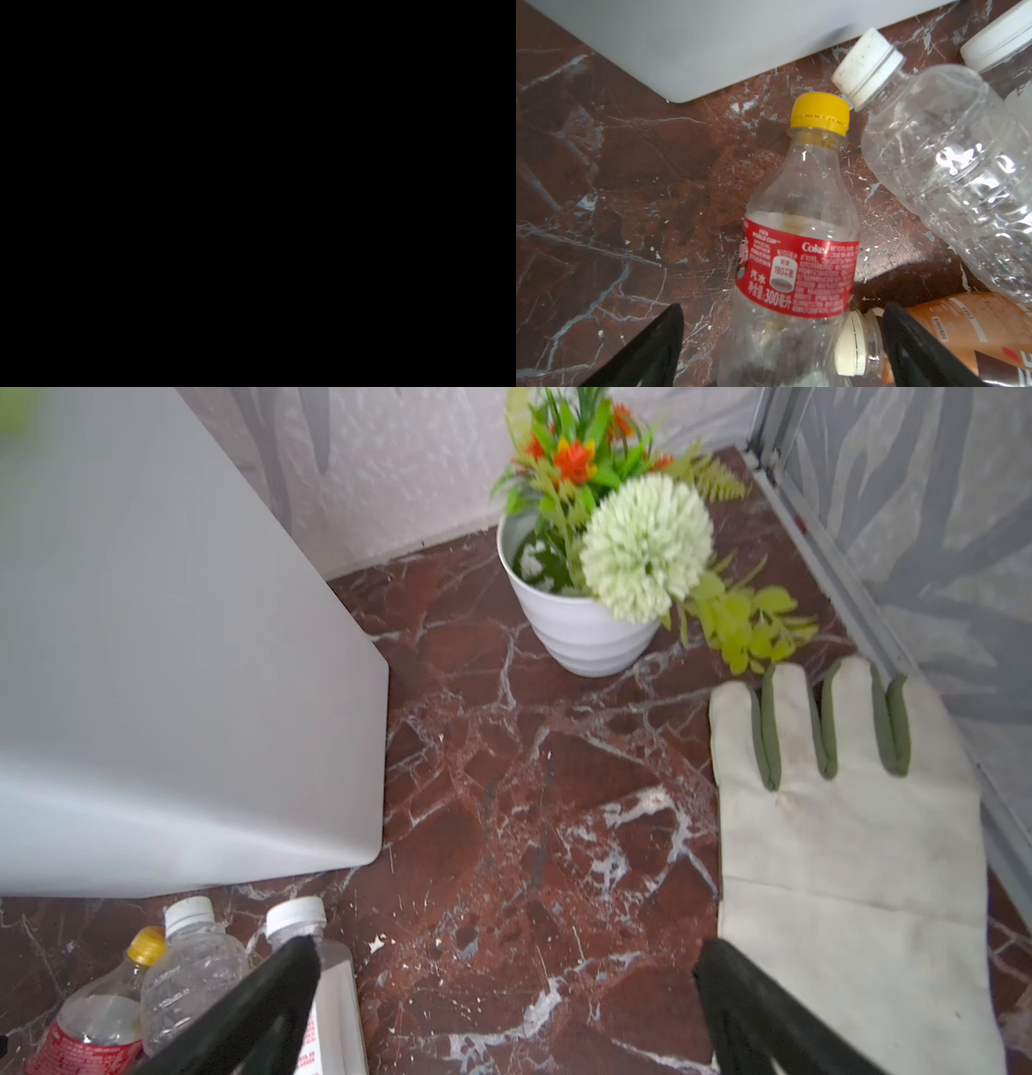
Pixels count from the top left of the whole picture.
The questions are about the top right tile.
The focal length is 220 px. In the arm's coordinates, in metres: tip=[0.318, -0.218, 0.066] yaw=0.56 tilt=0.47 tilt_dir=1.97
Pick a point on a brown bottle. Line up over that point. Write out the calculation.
Brown bottle: pixel (1004, 331)
Where the gripper would land: (782, 318)
Offset right in the picture ≈ 0.118 m
Offset up in the picture ≈ -0.020 m
Picture right, in the arm's axes = (cos(yaw), sin(yaw)) = (cos(0.56), sin(0.56)) = (0.847, 0.531)
Picture up, in the arm's axes = (-sin(yaw), cos(yaw)) = (-0.531, 0.847)
Move = offset right × picture right + offset up × picture up = 0.118 × (0.847, 0.531) + (-0.020) × (-0.531, 0.847) = (0.111, 0.046) m
New position = tip + move = (0.318, -0.218) + (0.111, 0.046) = (0.429, -0.172) m
Length of the move = √(0.111² + 0.046²) = 0.120 m
Already lined up (within 0.02 m)? 0.120 ≥ 0.02, so no
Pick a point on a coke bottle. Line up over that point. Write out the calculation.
Coke bottle: pixel (797, 267)
Where the gripper would land: (782, 318)
Offset right in the picture ≈ 0.006 m
Offset up in the picture ≈ 0.021 m
Picture right, in the arm's axes = (cos(yaw), sin(yaw)) = (cos(0.56), sin(0.56)) = (0.847, 0.531)
Picture up, in the arm's axes = (-sin(yaw), cos(yaw)) = (-0.531, 0.847)
Move = offset right × picture right + offset up × picture up = 0.006 × (0.847, 0.531) + 0.021 × (-0.531, 0.847) = (-0.006, 0.021) m
New position = tip + move = (0.318, -0.218) + (-0.006, 0.021) = (0.312, -0.197) m
Length of the move = √((-0.006)² + 0.021²) = 0.022 m
Already lined up (within 0.02 m)? 0.022 ≥ 0.02, so no
